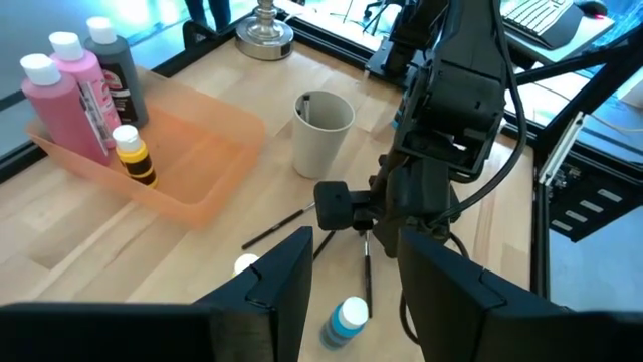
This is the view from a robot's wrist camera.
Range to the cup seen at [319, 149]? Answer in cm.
46.2 cm
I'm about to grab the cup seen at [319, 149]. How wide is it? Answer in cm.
7.2 cm
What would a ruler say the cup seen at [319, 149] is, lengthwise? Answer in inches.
5.0 in
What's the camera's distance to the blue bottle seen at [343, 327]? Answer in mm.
318 mm
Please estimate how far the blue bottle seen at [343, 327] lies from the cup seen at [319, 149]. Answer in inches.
9.4 in
